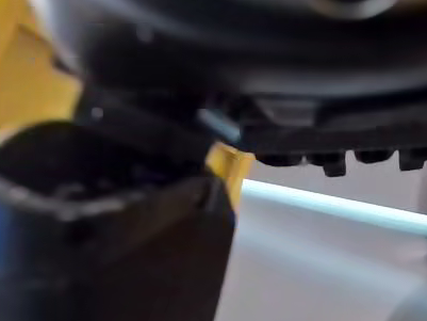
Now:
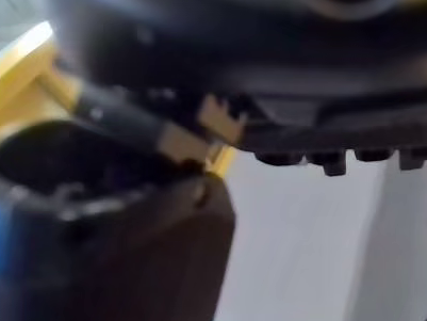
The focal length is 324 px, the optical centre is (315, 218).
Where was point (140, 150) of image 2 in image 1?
on the gripper
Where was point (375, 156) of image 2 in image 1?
on the gripper
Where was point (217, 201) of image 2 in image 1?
on the gripper
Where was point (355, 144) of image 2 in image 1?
on the gripper
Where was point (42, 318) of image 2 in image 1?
on the gripper
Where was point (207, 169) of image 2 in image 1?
on the gripper
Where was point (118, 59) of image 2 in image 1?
on the gripper
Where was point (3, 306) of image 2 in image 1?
on the gripper
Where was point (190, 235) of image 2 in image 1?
on the gripper
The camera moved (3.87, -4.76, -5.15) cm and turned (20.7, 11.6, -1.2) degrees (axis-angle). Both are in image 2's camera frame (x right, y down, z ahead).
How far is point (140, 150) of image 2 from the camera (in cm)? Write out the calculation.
Match in image 1: it moves with the camera, so can't triangulate
Estimated depth ≈ 6.1 cm
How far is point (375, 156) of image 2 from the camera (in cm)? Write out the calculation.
Match in image 1: it moves with the camera, so can't triangulate
Estimated depth ≈ 10.0 cm
